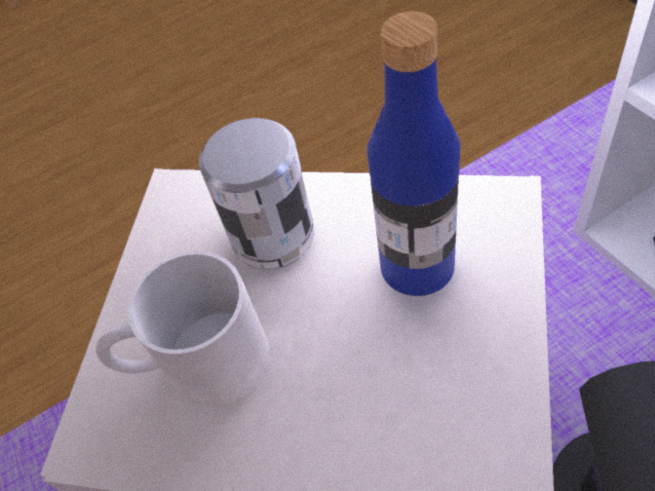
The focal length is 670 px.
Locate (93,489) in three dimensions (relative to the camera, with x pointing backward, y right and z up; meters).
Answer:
(-0.483, -0.170, -0.177)

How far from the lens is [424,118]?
400 mm

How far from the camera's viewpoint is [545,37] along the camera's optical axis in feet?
7.384

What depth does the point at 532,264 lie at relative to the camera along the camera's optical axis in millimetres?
540

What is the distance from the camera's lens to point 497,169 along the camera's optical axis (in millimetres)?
1001

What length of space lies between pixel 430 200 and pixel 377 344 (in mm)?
133

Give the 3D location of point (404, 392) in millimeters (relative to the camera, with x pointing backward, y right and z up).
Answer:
(-492, 55, -106)

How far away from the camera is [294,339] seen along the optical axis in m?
0.527

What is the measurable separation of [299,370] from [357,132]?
1666 mm

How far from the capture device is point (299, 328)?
532 mm

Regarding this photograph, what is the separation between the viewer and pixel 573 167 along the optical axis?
986 millimetres

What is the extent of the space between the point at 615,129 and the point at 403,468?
0.478m

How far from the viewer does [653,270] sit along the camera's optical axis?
0.857 m

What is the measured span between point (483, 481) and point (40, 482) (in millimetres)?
595

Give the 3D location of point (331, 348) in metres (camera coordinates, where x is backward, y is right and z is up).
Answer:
(-0.519, 0.003, -0.079)

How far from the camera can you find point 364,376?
502mm
